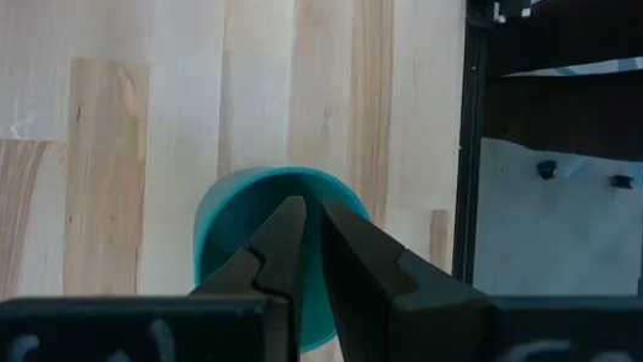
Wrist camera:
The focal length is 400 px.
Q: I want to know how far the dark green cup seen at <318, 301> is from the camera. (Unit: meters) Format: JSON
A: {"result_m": 0.184}
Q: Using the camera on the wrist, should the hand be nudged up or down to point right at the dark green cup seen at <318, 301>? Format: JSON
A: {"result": "down"}
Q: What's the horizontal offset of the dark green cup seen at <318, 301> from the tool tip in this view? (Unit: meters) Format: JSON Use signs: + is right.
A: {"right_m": 0.009}
